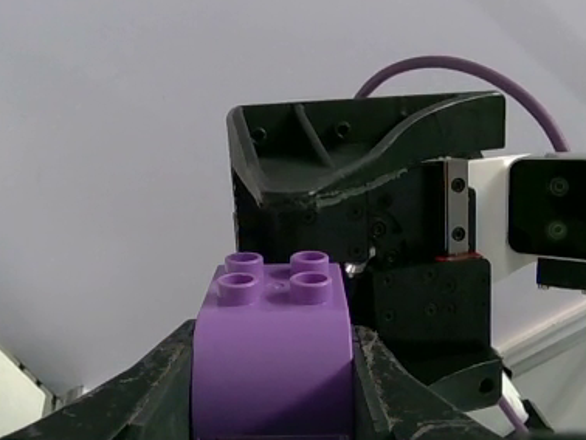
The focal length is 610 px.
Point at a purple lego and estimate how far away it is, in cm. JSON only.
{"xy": [278, 363], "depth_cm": 12.0}
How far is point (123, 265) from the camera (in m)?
0.699
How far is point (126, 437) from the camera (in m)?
0.080
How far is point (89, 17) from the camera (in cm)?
57.0
